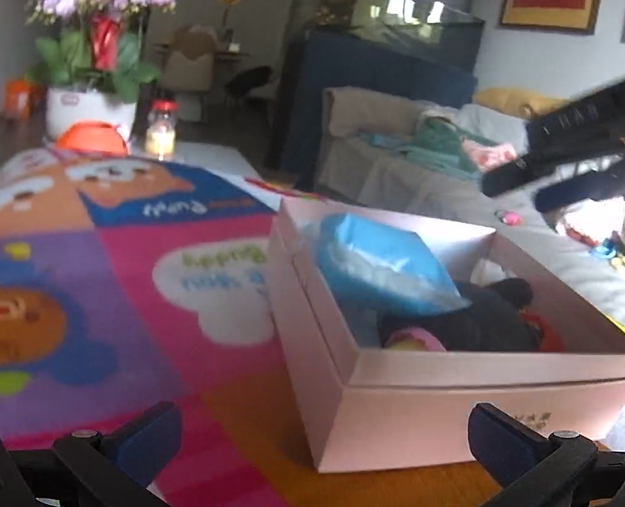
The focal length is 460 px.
Can you tell how far the pink open box @ column 445, row 399 is from the camera? Reply in plain English. If something is missing from the image, reply "none". -> The depth of the pink open box @ column 445, row 399 is 18.7 cm.
Point to the blue packet, then give the depth in centimeters. If something is missing from the image, reply "none". -> column 383, row 270, 24.1 cm
